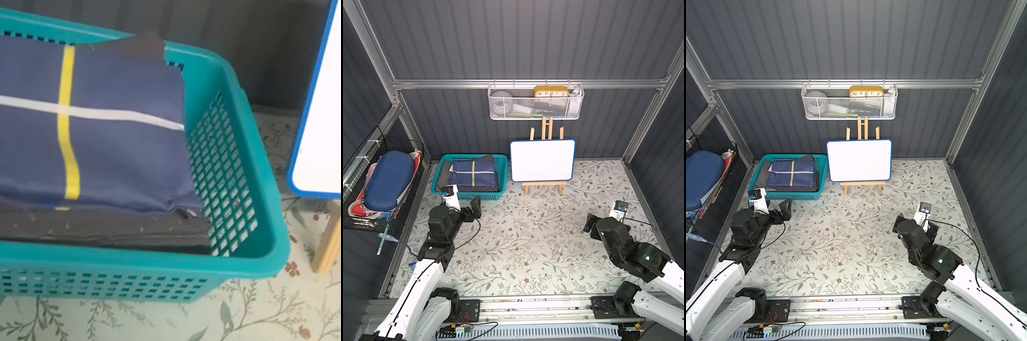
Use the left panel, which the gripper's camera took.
distance point 252,318 and the folded pillowcase seen at 46,126
Give it in inches.
Approximately 9.1 inches.
Say which is more distant from the camera: the folded pillowcase seen at 46,126 or point 211,111.
Point 211,111, by depth.
What is the direct line distance between point 211,111 and point 21,83 in inches?
Just about 7.7 inches.
